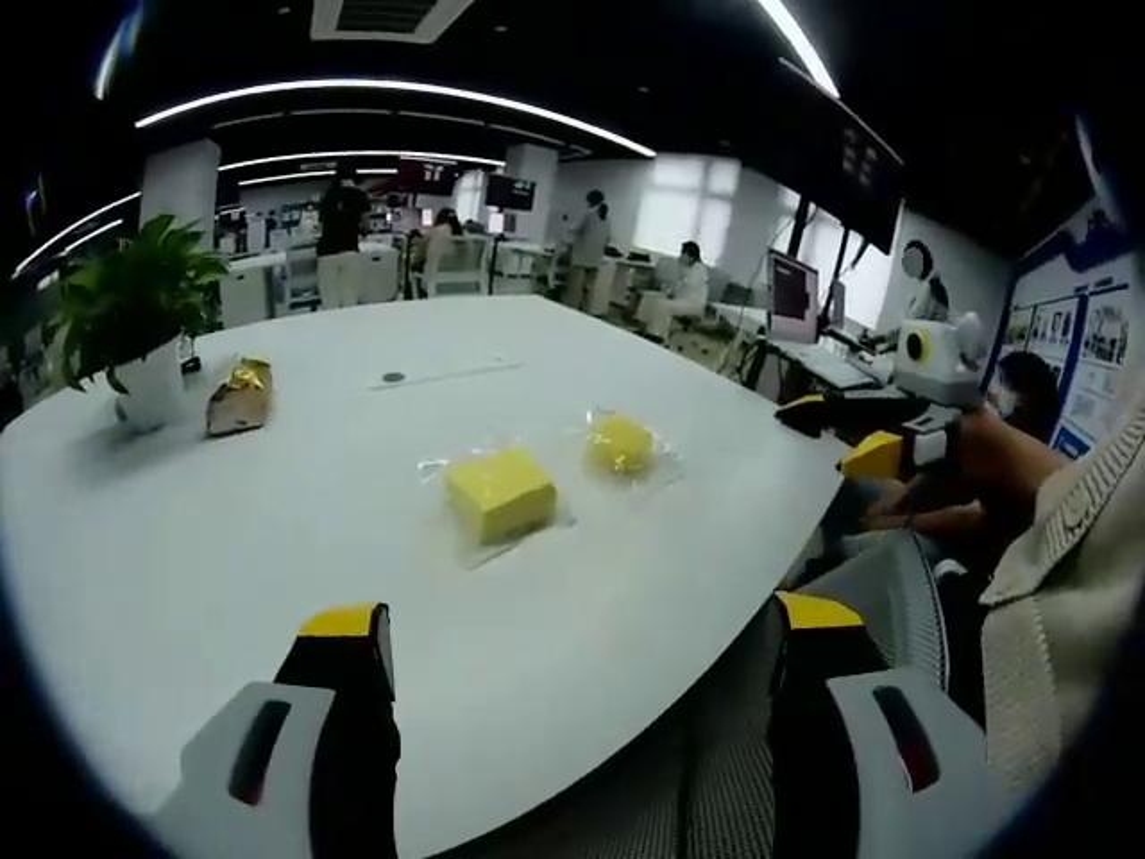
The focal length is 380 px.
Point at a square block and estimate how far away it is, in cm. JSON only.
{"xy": [498, 493], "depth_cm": 33.3}
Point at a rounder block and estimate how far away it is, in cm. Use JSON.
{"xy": [619, 444], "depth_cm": 45.2}
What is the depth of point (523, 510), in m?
0.343
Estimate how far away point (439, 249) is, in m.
2.552
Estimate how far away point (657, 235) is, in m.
5.021
